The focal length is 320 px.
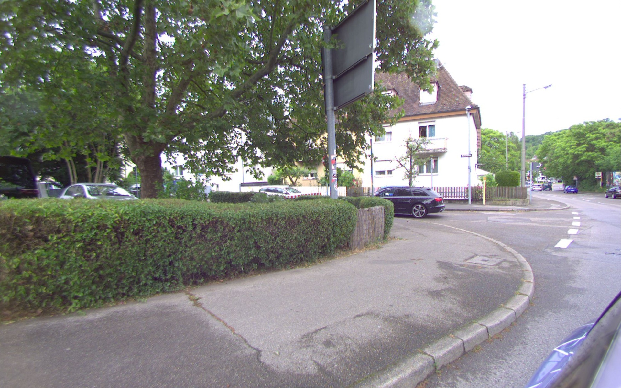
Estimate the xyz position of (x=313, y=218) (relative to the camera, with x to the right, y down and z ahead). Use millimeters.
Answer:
(122, 457, 5366)

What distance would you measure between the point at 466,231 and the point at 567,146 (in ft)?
210

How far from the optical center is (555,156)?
67480 millimetres

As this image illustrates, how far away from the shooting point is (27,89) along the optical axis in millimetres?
6383

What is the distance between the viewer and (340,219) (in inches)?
232

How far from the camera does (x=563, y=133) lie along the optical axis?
70.6 meters

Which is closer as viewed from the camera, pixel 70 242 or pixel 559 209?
pixel 70 242

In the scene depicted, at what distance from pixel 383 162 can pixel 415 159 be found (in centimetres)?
455

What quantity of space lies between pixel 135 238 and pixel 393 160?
25941mm

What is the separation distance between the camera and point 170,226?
397cm

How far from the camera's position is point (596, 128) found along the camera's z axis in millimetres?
55573

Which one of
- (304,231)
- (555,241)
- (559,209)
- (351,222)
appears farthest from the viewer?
(559,209)

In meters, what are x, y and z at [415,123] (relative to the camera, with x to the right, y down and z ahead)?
(8.96, -5.32, 26.48)

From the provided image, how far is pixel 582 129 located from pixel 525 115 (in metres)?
38.9

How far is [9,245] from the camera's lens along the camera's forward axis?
9.55 feet

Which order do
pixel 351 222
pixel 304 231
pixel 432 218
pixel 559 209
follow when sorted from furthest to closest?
1. pixel 559 209
2. pixel 432 218
3. pixel 351 222
4. pixel 304 231

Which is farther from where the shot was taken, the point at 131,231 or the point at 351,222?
the point at 351,222

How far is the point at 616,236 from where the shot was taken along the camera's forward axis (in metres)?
9.49

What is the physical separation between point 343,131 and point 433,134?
17930 millimetres

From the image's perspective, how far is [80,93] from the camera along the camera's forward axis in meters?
5.71

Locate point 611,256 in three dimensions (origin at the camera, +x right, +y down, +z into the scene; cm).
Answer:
(666, 139, 701)

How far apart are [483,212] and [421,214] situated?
4.10m

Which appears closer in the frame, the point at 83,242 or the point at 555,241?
the point at 83,242
